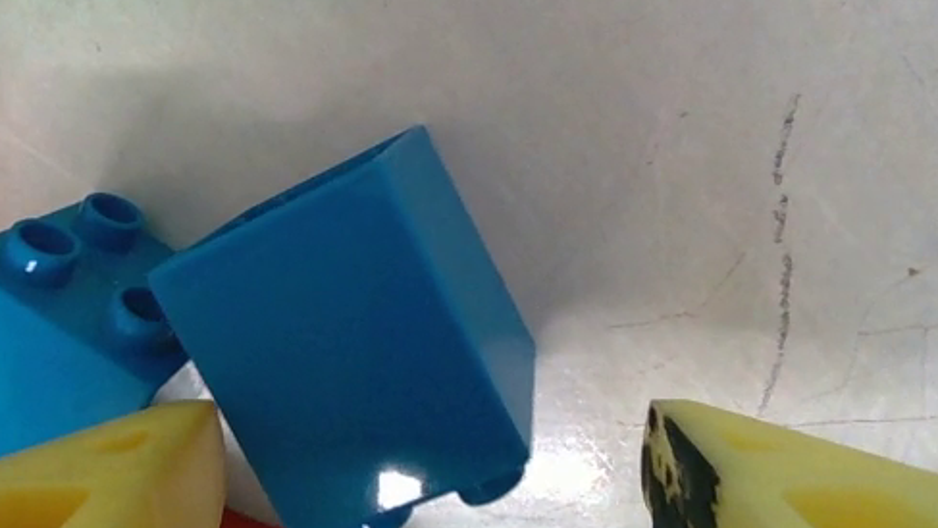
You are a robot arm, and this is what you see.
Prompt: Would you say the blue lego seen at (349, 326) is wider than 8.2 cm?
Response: no

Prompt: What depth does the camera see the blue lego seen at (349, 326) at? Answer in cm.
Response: 8.6 cm

